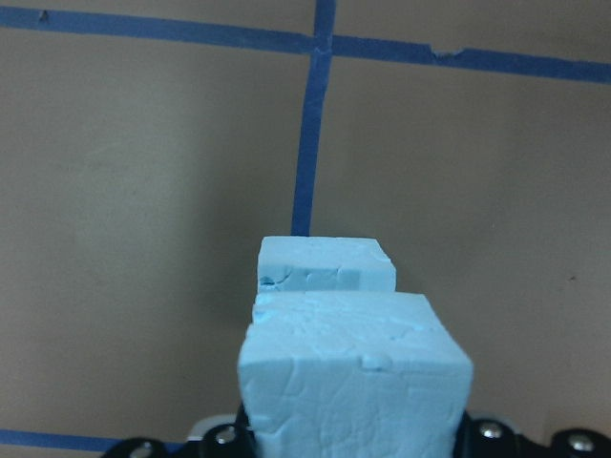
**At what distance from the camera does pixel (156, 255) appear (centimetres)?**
24.3

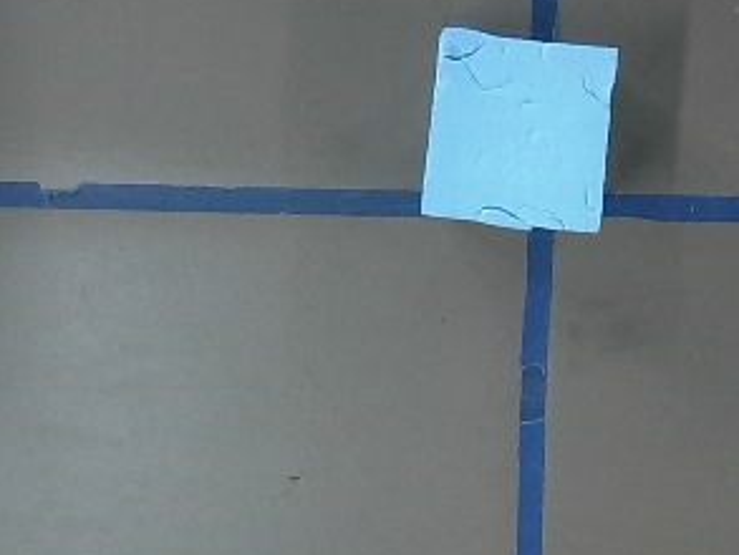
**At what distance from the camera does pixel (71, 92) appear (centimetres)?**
45.6

